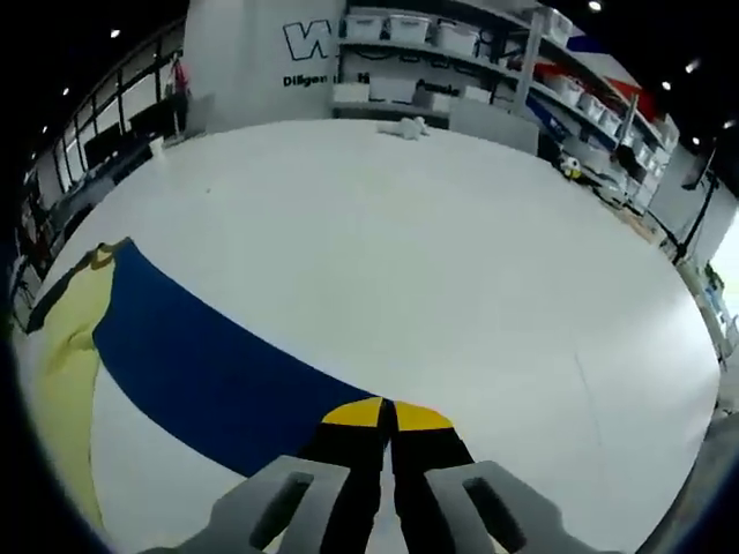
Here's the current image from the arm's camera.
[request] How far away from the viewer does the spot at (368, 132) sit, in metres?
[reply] 0.597 metres or so.
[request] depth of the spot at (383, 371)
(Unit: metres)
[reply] 0.167 metres or so.
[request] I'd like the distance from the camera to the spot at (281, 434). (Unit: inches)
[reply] Approximately 5.0 inches.
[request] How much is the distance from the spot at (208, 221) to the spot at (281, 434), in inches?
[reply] It's about 11.5 inches.
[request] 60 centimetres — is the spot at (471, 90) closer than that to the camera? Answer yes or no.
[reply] no
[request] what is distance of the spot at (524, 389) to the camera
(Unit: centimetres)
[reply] It's roughly 16.3 centimetres from the lens.
